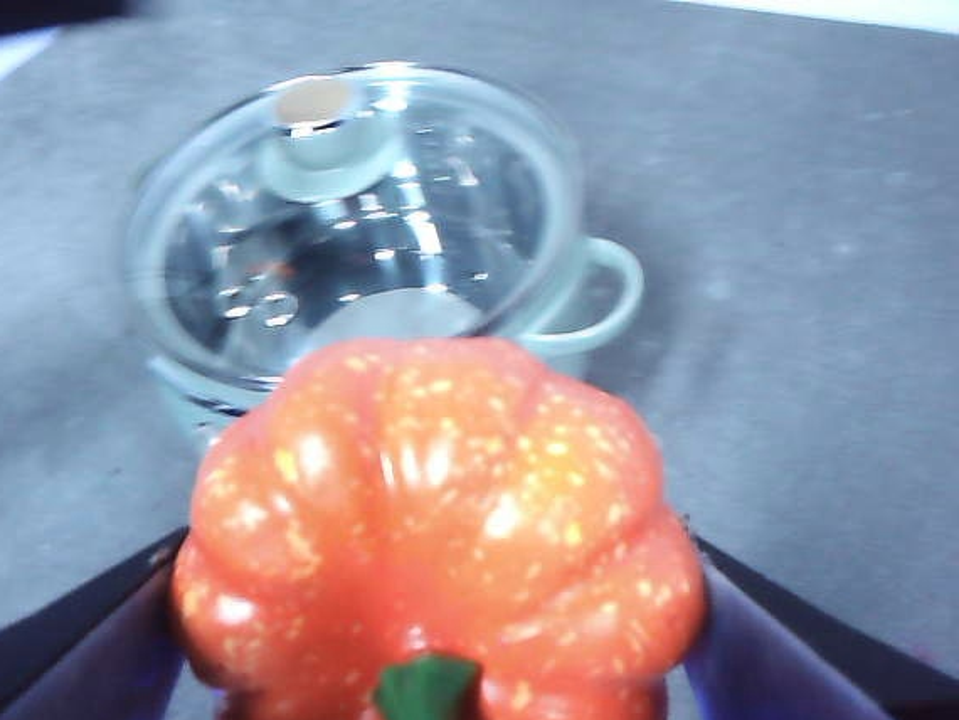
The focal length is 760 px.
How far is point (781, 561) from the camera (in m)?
0.39
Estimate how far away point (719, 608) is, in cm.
11.5
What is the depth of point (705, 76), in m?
0.65
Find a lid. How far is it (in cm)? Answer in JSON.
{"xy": [270, 244], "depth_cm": 49.1}
